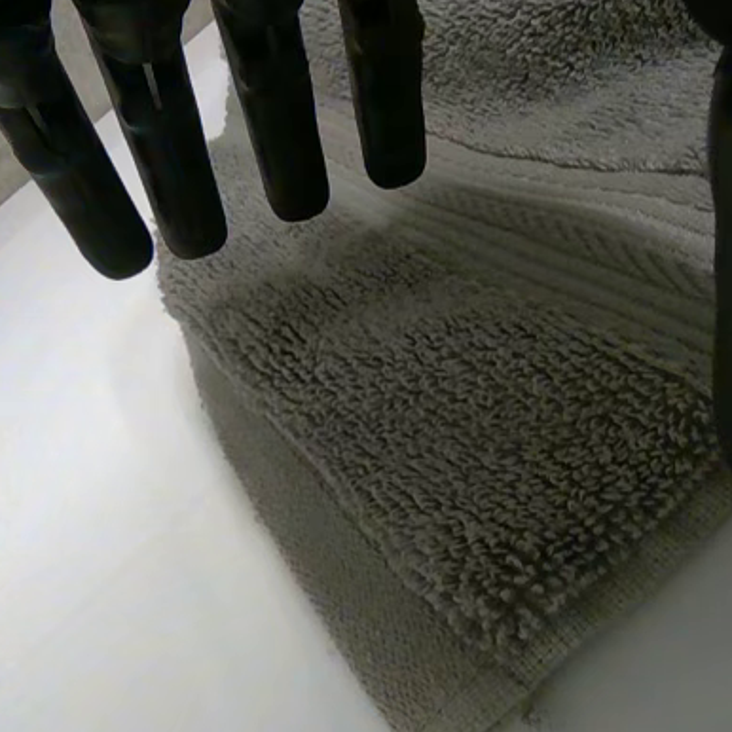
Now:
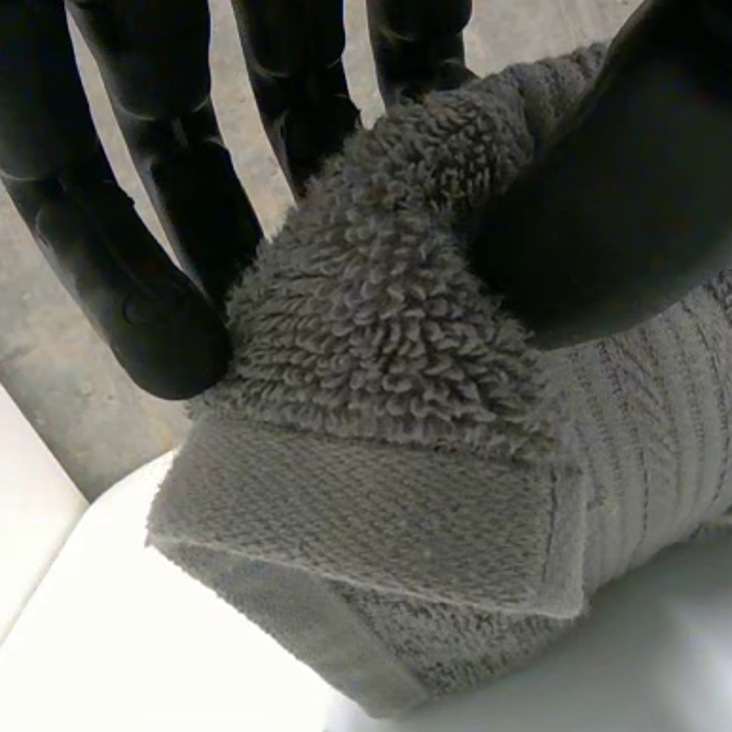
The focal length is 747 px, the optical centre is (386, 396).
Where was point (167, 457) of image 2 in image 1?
out of view
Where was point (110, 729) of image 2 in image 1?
out of view
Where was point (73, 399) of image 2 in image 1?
out of view
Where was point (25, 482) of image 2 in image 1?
out of view
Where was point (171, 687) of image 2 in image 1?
out of view
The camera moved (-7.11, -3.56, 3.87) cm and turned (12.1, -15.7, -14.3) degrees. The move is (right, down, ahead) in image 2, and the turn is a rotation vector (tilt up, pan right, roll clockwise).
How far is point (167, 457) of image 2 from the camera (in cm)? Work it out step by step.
In image 1: out of view, so can't triangulate
Estimated depth ≈ 64.2 cm
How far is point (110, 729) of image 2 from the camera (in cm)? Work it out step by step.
In image 1: out of view, so can't triangulate
Estimated depth ≈ 28.9 cm
